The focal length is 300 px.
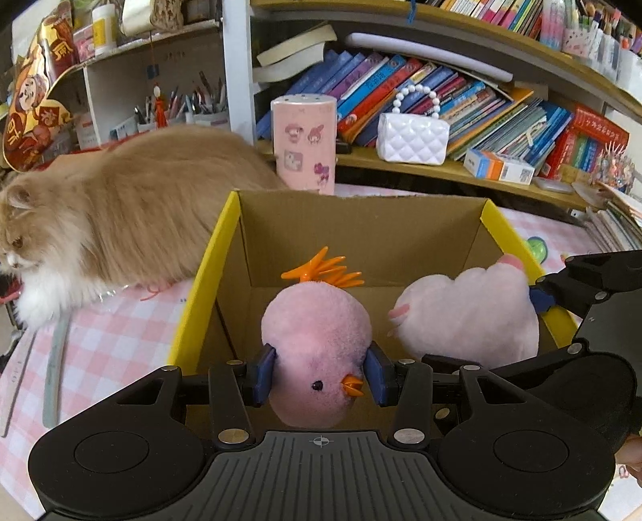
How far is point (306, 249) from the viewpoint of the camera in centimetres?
28.4

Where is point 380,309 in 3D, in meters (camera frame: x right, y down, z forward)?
(0.058, 0.034, 0.299)

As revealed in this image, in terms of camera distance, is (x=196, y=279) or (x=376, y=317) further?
(x=376, y=317)

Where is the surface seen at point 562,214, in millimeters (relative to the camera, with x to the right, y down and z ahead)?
(537, -138, 501)

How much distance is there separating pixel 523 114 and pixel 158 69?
91.3 centimetres

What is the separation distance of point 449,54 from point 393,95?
132 millimetres

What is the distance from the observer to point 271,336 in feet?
0.443

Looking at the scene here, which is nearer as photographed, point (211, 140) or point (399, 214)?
point (399, 214)

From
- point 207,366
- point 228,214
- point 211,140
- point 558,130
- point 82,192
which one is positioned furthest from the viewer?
point 558,130

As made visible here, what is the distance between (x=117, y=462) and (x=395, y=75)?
1.917 feet

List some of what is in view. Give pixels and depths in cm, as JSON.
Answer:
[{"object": "pink cylinder", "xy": [304, 144], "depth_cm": 35.5}, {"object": "pink plush chick", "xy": [317, 336], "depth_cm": 12.6}, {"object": "open cardboard box", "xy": [361, 236], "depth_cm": 27.6}, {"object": "pink checked table", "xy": [112, 341], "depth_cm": 25.4}, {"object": "white quilted purse", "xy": [413, 138], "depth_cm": 45.1}]

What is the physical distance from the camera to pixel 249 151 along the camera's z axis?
0.381 m

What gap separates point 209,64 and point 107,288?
0.627 meters

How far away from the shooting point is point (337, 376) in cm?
12.0

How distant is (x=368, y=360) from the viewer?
126 millimetres

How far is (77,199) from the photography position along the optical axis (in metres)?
0.255

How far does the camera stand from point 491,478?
4.2 cm

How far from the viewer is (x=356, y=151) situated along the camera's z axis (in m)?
0.514
